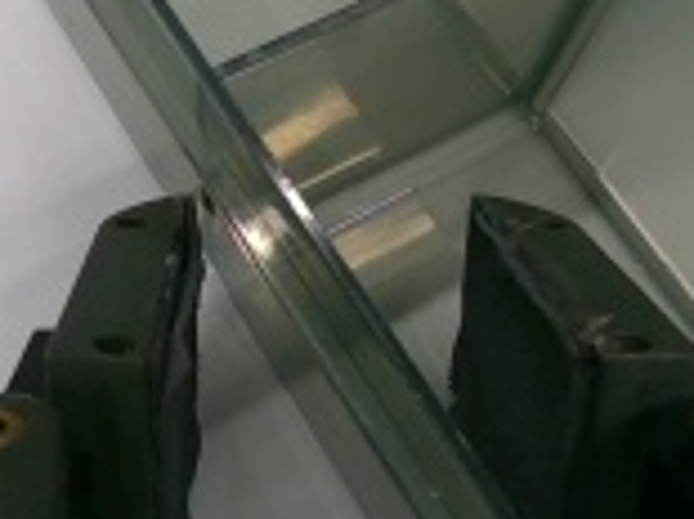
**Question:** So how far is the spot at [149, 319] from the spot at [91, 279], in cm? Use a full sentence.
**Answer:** The 3D distance between the spot at [149, 319] and the spot at [91, 279] comes to 0.8 cm.

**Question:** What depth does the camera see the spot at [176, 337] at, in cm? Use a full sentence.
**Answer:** From where the picture was taken, the spot at [176, 337] is about 8.0 cm away.

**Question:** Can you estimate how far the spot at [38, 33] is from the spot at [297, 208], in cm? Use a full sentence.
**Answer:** Measured point to point, the spot at [297, 208] and the spot at [38, 33] are 7.1 cm apart.

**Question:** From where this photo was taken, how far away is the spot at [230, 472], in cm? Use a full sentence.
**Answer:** The z-distance from the camera to the spot at [230, 472] is 10.6 cm.

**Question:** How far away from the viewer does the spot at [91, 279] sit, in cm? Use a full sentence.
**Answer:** The distance from the camera to the spot at [91, 279] is 7.9 cm.

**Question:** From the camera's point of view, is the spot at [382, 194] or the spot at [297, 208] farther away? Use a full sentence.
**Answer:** Of the spot at [297, 208] and the spot at [382, 194], the one farther from the camera is the spot at [382, 194].

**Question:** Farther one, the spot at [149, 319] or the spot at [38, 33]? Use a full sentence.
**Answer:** Between the spot at [149, 319] and the spot at [38, 33], the greater distance from the camera belongs to the spot at [38, 33].

